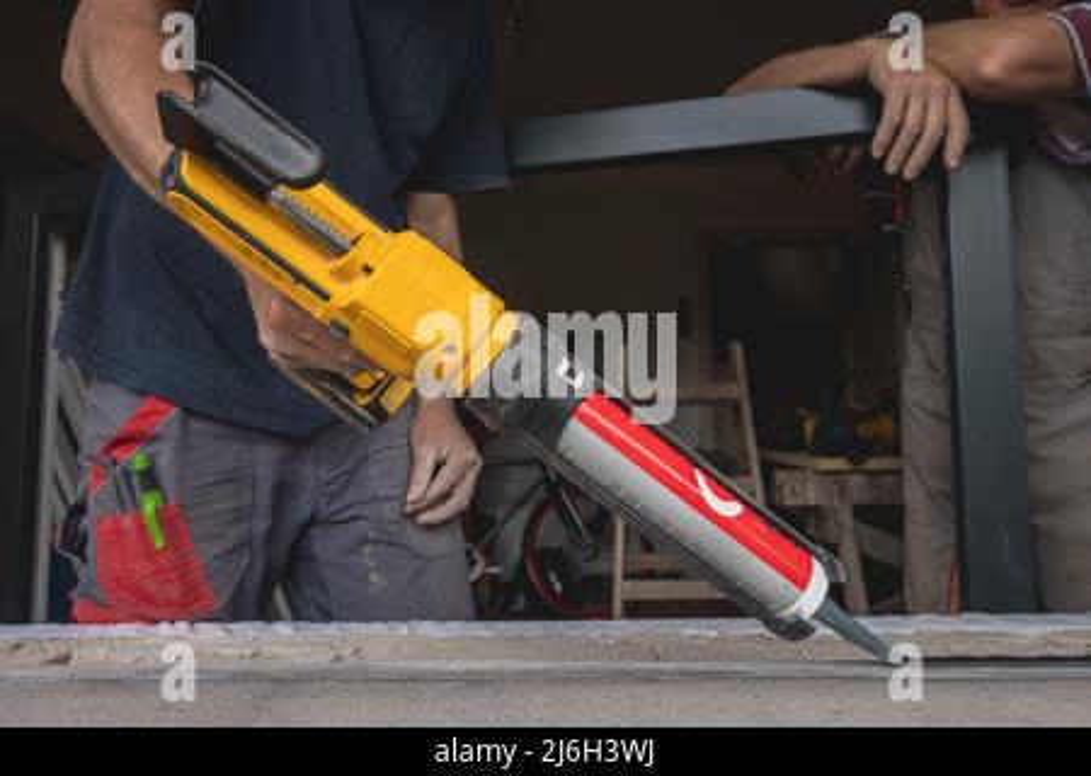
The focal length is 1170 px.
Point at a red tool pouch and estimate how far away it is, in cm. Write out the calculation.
Location: (136, 551)
Edge pixels: (136, 411), (149, 622)
Apparent span = √((149 − 136)² + (622 − 411)²) = 211 px
Real span ≈ 21.5 cm
Depth = focal length × real span / apparent span = 1170 × 21.5 / 211 = 119.2 cm
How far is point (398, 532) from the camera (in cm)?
130.4
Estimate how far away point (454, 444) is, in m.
1.341
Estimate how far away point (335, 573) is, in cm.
129.6
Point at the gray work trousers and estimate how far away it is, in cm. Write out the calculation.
Location: (260, 522)
Edge pixels: (90, 498), (464, 556)
Apparent span = √((464 − 90)² + (556 − 498)²) = 378 px
Real span ≈ 40.5 cm
Depth = focal length × real span / apparent span = 1170 × 40.5 / 378 = 125.4 cm
